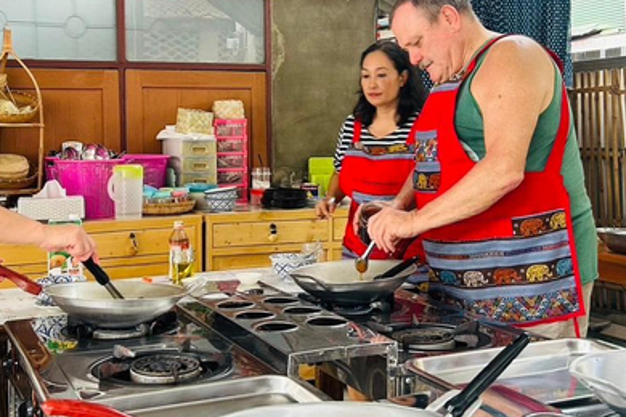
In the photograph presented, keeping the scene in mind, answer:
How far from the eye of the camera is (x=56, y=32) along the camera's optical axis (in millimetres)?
4993

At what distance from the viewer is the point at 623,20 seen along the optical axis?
6770mm

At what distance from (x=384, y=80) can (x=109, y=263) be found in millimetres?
1838

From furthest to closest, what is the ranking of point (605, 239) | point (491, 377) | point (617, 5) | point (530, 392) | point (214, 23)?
1. point (617, 5)
2. point (214, 23)
3. point (605, 239)
4. point (530, 392)
5. point (491, 377)

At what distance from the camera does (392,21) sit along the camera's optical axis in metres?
2.63

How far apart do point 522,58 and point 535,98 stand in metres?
0.13

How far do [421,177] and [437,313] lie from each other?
608 mm

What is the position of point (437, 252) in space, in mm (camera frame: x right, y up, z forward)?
(345, -121, 2397)

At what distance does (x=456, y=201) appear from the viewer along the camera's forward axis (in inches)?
87.3

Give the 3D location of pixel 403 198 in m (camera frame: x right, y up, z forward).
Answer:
(0.31, 0.04, 2.91)

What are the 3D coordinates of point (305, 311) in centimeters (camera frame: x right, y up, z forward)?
(-2, -25, 210)

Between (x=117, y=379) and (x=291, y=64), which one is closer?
(x=117, y=379)

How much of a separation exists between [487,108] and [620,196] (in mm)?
4660

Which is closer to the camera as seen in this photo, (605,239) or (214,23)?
(605,239)

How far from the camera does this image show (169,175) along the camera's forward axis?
5200 millimetres

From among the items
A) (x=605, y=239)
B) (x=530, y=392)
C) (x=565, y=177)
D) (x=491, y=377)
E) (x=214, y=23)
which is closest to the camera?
(x=491, y=377)

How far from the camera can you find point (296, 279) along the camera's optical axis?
87.9 inches

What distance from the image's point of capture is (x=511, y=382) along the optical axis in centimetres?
155

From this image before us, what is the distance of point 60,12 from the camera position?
4.99 meters

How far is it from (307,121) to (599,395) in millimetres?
4576

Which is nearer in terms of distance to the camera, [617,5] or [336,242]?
[336,242]

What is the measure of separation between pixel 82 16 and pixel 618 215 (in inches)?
166

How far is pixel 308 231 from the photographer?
5139 mm
